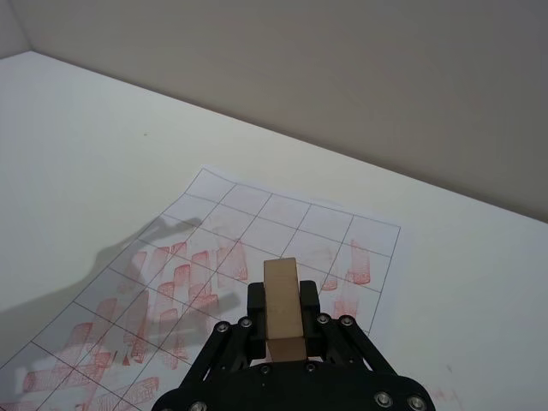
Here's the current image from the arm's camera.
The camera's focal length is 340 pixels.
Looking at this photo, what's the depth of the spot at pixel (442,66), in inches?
10.4
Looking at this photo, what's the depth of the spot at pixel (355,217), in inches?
11.1
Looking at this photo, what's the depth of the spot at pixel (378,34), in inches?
10.9
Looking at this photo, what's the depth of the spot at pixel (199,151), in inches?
13.6
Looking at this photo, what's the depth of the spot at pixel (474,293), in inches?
9.2
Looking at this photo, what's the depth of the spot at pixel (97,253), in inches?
10.2
